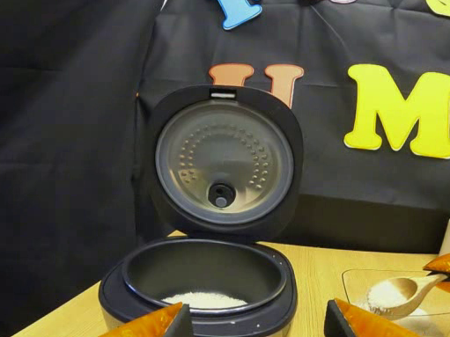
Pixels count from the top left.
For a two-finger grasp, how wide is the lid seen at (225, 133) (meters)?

0.198 m

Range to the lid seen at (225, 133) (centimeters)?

35.3 cm

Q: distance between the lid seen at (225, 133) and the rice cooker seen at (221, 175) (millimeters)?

68 mm

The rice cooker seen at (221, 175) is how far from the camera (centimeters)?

38.1 cm

